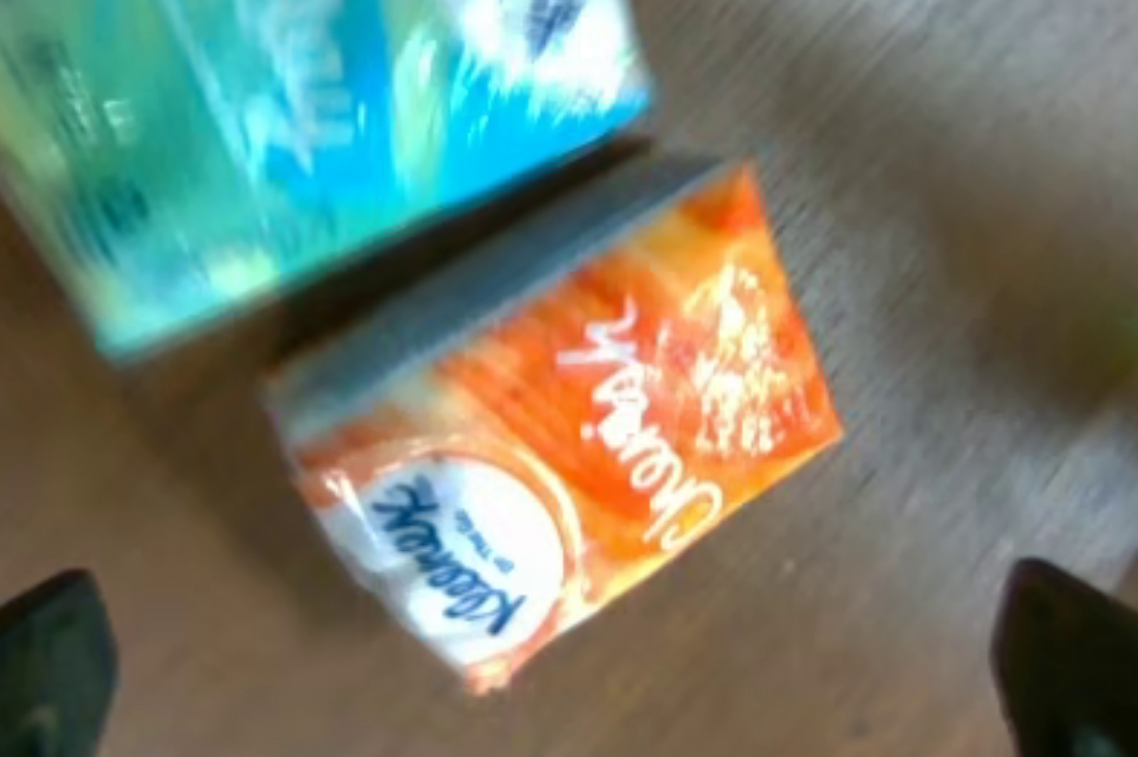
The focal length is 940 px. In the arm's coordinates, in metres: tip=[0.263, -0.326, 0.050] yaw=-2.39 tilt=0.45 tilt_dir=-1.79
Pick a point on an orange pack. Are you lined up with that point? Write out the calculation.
Orange pack: pixel (530, 460)
Where the gripper would land: (465, 496)
Offset right in the image ≈ 0.008 m
Offset up in the image ≈ 0.003 m
Image right, in the arm's axes = (cos(yaw), sin(yaw)) = (cos(-2.39), sin(-2.39)) = (-0.731, -0.683)
Image up, in the arm's axes = (-sin(yaw), cos(yaw)) = (0.683, -0.731)
Move = offset right × image right + offset up × image up = 0.008 × (-0.731, -0.683) + 0.003 × (0.683, -0.731) = (-0.004, -0.008) m
Target = tip + move = (0.263, -0.326) + (-0.004, -0.008) = (0.259, -0.334) m
Length of the move = √((-0.004)² + (-0.008)²) = 0.009 m
Lined up (within 0.02 m)? 0.009 < 0.02, so yes
